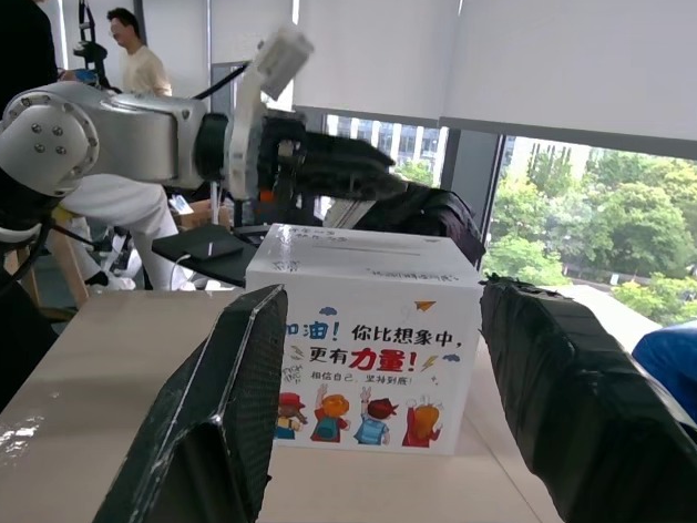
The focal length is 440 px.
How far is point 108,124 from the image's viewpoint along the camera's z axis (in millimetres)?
270

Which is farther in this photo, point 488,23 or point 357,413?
point 488,23

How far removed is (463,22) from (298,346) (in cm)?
86.2

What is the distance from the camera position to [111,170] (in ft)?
0.940

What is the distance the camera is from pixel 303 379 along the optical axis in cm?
31.3

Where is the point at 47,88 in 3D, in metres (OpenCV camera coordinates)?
(-0.185, -0.106, 0.263)

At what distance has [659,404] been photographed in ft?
0.201

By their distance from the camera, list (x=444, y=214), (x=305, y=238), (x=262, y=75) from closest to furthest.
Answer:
(x=262, y=75) < (x=305, y=238) < (x=444, y=214)

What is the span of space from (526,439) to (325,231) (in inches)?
12.46

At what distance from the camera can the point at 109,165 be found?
0.936 feet

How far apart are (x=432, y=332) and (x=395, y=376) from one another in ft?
0.135

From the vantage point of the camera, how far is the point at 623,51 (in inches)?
24.82

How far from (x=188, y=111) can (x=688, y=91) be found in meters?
0.619

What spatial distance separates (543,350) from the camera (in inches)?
2.90

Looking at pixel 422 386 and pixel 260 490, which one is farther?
pixel 422 386

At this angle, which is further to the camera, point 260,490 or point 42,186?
point 42,186

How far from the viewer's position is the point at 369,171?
1.091 feet

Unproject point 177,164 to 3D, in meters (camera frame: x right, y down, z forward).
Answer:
(-0.119, -0.067, 0.301)

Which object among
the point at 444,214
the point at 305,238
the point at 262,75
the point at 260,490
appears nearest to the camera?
the point at 260,490

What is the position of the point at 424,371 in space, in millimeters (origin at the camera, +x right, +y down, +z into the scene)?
(53, 78, 308)

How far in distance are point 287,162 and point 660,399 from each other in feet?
0.919

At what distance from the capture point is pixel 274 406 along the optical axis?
0.084m

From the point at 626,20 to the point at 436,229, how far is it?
42.7cm
